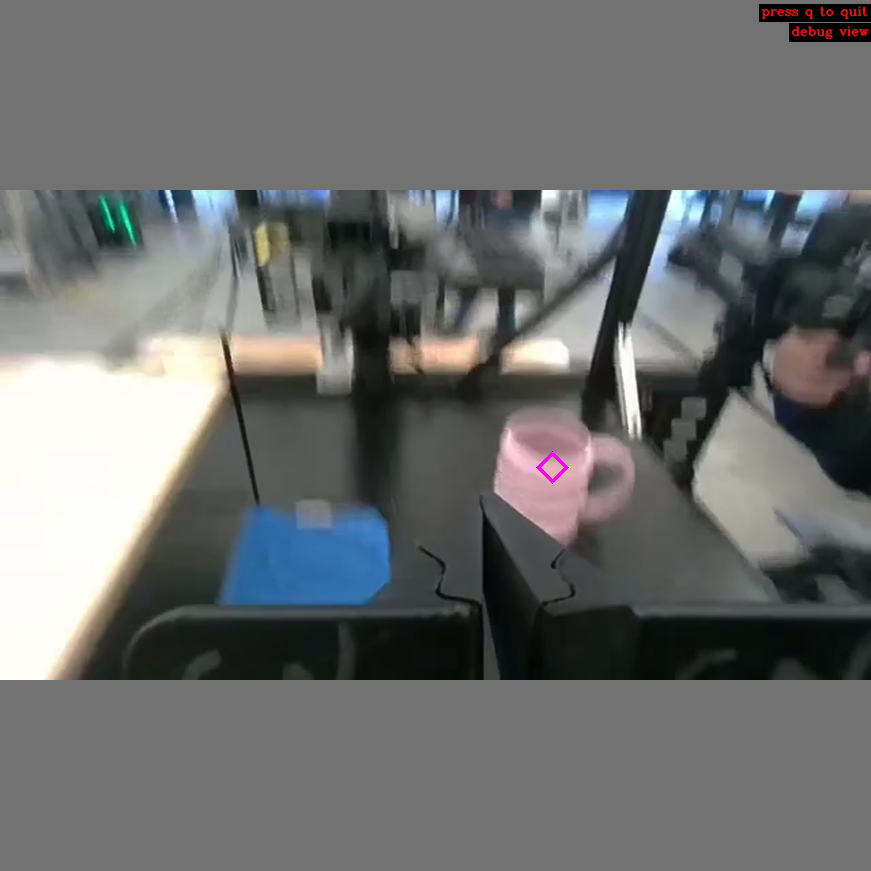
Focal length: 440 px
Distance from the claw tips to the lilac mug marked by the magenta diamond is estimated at twenty-eight centimetres.
